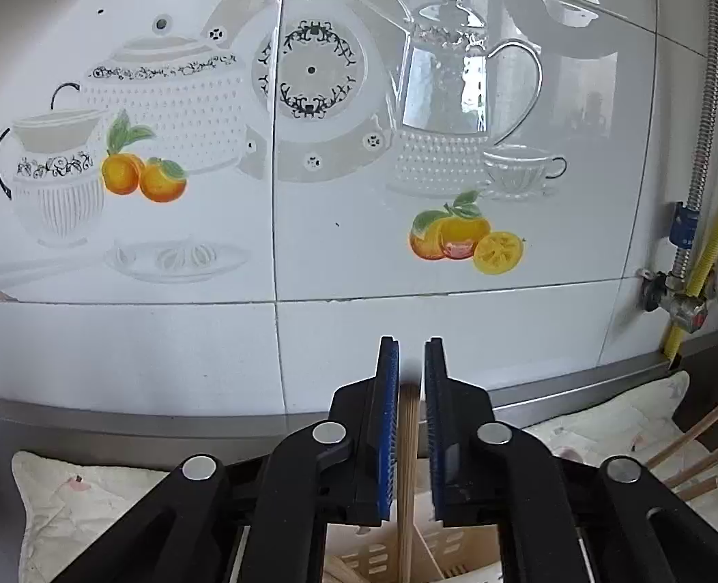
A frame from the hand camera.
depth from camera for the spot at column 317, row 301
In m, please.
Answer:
Close to 0.317 metres.
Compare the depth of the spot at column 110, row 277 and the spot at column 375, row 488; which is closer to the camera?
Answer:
The nearer one is the spot at column 375, row 488.
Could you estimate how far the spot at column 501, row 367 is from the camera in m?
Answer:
It's 0.381 metres away.
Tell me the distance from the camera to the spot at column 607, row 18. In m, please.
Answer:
Around 0.253 metres.
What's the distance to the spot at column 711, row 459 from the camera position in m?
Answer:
Estimated at 0.154 metres.
